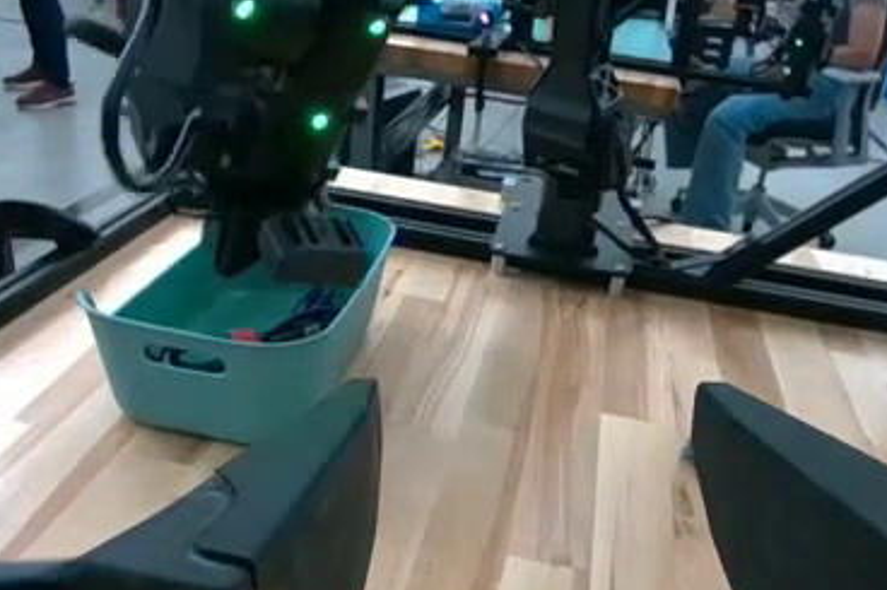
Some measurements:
1. What's the straight-line gap from fingertip to the teal bin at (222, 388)? [centimeters]
35.0 cm
